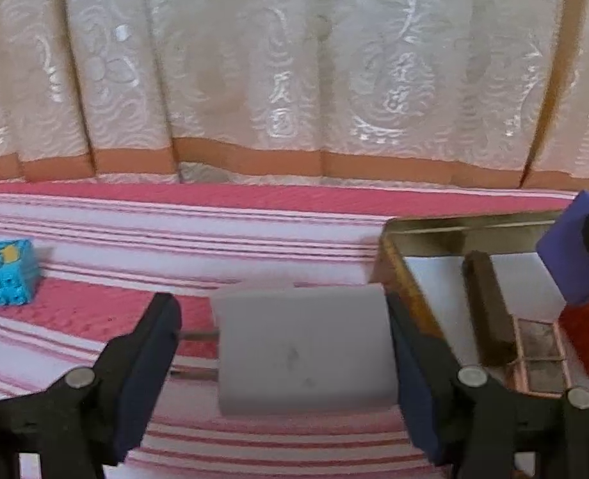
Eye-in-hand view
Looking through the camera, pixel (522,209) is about 41 centimeters away.
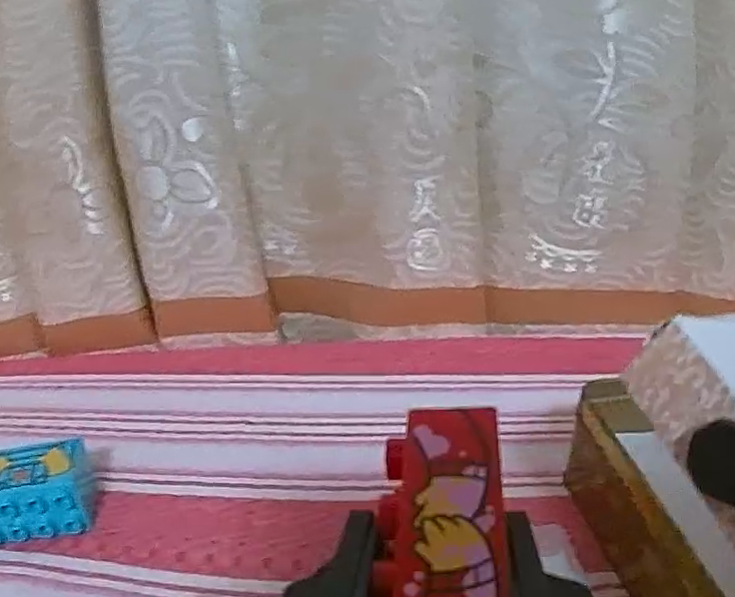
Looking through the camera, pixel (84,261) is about 41 centimeters away.
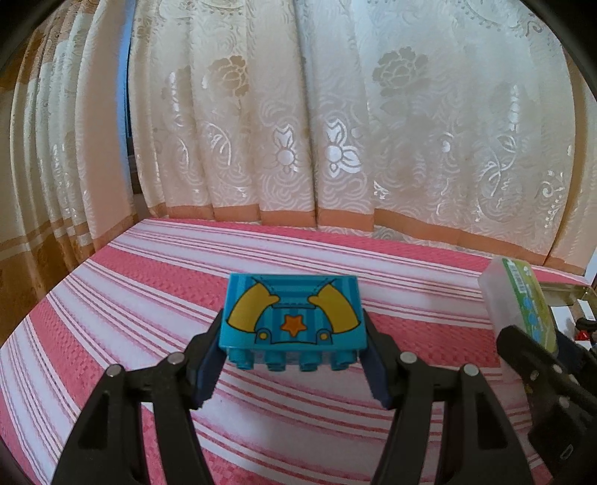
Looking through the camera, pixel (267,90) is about 25 centimeters away.
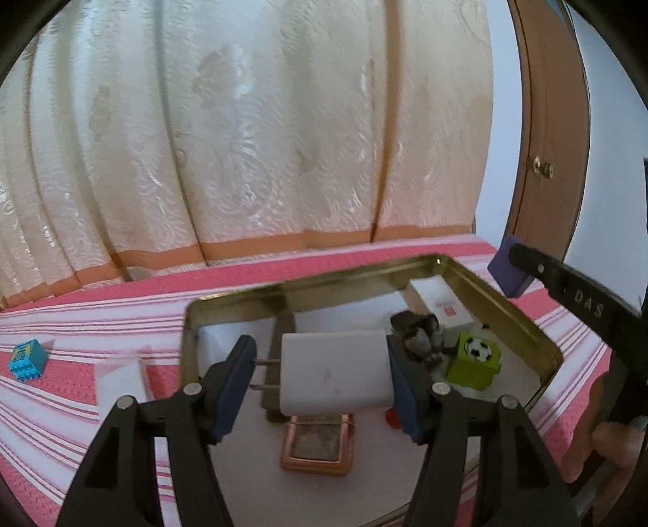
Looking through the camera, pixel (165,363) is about 20 centimeters away.
